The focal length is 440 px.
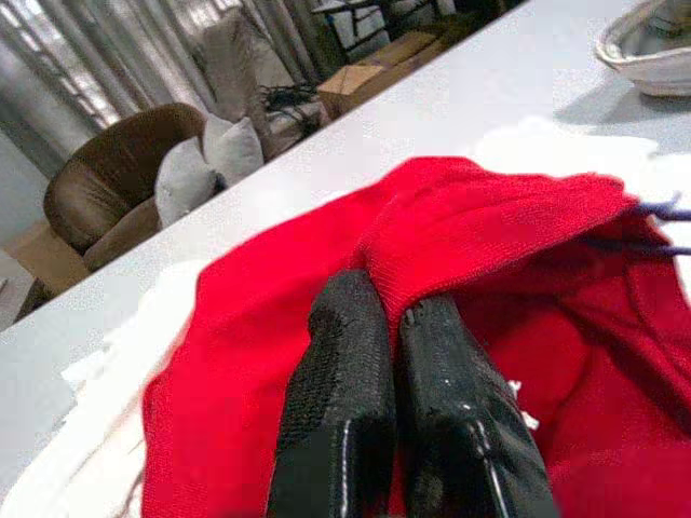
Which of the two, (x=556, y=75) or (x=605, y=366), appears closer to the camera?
(x=605, y=366)

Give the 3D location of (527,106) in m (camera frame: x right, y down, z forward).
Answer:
(0.168, -0.152, 0.431)

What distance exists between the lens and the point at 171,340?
324 millimetres

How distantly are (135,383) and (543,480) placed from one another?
0.310m

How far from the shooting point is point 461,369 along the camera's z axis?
62 mm

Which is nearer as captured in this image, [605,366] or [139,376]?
[605,366]

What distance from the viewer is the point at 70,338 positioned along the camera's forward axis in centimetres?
47.6

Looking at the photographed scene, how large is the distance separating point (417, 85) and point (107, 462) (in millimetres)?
568

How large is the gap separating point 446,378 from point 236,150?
1383mm

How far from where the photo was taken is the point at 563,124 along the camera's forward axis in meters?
0.380

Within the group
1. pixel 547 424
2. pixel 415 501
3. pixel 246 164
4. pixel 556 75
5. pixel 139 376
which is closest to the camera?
pixel 415 501

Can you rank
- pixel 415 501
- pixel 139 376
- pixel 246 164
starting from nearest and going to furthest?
pixel 415 501 → pixel 139 376 → pixel 246 164

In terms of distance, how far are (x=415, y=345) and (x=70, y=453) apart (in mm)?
307

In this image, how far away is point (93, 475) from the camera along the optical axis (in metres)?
0.255

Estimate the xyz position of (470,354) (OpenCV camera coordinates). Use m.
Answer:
(0.017, 0.014, 0.065)

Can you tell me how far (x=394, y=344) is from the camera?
0.073m

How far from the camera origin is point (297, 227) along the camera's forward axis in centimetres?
25.4

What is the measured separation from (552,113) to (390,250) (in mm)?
383

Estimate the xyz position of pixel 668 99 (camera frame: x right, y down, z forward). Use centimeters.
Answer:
(24.1, -12.5, 34.0)

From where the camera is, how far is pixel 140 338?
34.2cm

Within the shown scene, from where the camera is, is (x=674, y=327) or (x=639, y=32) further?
(x=639, y=32)

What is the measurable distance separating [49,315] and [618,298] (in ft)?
2.075

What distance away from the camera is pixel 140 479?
0.810ft
